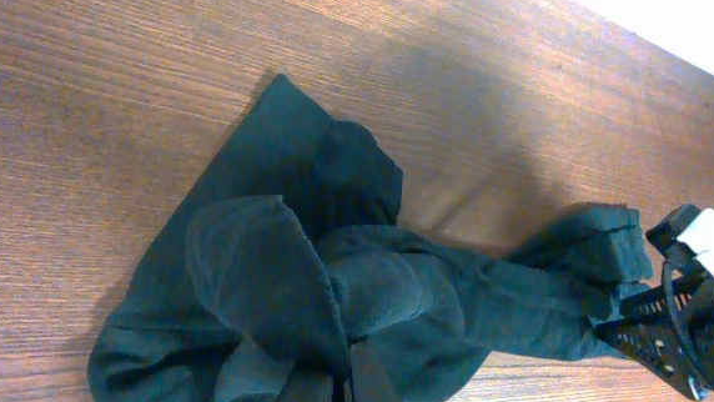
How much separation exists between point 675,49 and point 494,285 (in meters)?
0.528

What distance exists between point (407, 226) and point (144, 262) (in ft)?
0.594

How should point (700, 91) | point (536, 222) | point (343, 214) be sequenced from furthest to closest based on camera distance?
point (700, 91) → point (536, 222) → point (343, 214)

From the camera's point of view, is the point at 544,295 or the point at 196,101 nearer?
the point at 196,101

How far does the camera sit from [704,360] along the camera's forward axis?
286 mm

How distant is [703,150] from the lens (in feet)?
1.923

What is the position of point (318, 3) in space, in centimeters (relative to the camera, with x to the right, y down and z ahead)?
(-3.0, -15.4, 31.3)

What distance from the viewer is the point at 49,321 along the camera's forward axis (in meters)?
0.193

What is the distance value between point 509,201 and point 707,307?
0.153m

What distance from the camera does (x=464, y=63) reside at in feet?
1.246

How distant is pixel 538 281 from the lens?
344 millimetres

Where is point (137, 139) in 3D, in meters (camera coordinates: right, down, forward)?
(-0.127, -0.036, 0.230)

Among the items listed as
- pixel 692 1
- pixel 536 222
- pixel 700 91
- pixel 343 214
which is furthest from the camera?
pixel 700 91

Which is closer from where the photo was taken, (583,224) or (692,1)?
(583,224)

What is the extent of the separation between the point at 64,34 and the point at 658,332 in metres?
0.450

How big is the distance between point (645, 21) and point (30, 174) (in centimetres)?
67.5

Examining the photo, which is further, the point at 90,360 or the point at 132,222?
the point at 132,222

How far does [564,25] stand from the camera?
1.565 ft

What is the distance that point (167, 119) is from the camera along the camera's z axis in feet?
0.788

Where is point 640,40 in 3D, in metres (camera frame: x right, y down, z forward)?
(0.390, -0.220, 0.564)

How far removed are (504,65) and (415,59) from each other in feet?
0.375

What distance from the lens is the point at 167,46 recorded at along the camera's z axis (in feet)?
0.818

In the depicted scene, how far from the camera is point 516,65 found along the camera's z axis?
1.369 ft
